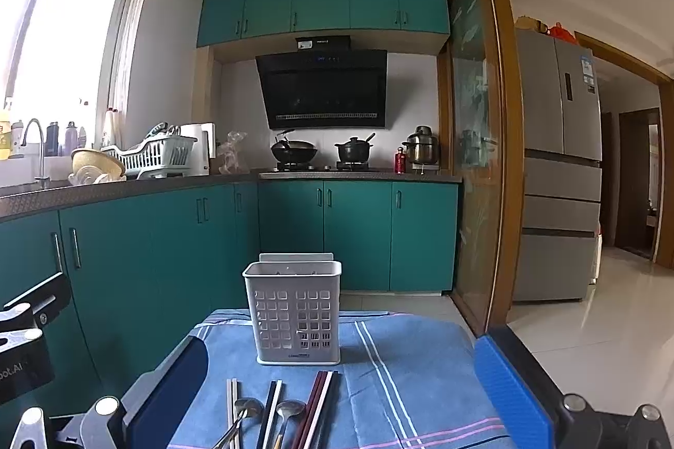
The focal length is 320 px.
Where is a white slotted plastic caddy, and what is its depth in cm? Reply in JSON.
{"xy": [293, 292], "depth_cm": 46.4}
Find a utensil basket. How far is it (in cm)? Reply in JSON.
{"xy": [160, 154], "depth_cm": 108.0}
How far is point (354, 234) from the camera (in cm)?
202.6
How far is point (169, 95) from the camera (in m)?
1.68
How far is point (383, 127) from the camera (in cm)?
235.7
